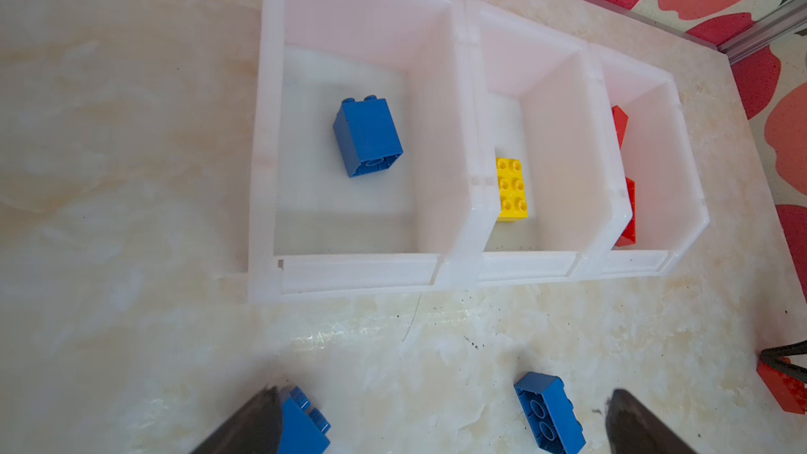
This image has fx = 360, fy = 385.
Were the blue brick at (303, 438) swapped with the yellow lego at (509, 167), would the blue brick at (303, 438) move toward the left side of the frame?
no
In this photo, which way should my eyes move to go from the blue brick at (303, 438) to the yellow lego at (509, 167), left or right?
right
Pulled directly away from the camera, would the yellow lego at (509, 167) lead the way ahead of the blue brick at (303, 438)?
yes
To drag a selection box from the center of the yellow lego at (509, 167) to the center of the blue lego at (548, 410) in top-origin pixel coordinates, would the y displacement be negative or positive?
positive
